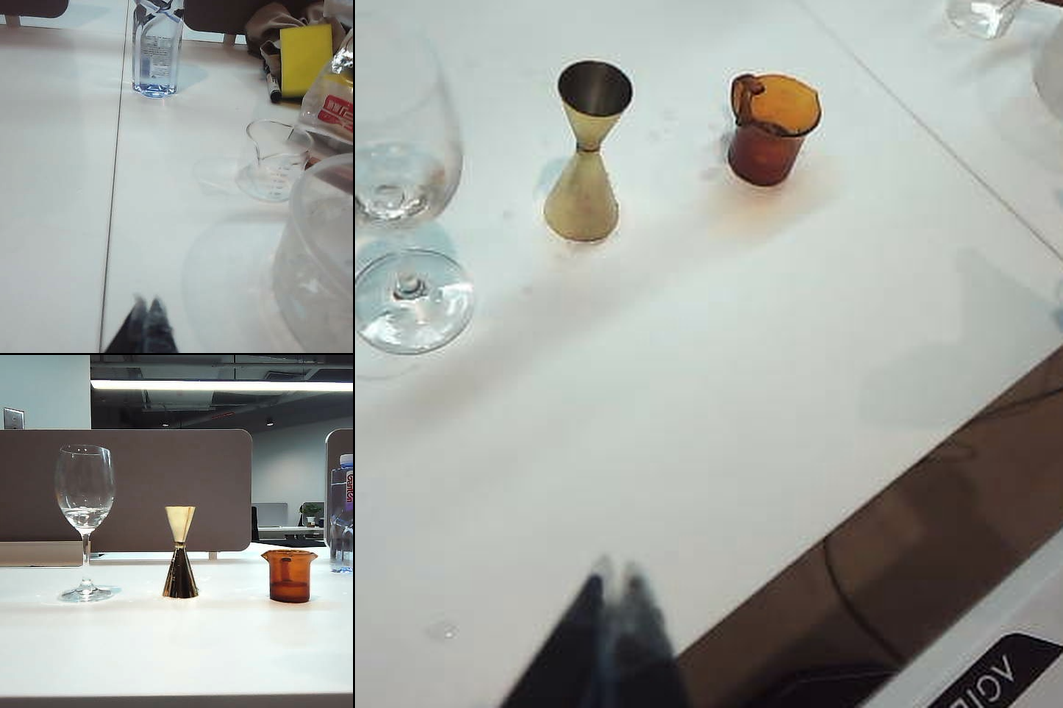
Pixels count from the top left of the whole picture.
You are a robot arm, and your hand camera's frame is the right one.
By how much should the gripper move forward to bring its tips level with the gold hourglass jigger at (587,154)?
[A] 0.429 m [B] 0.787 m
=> A
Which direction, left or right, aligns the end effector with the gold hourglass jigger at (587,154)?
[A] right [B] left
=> B
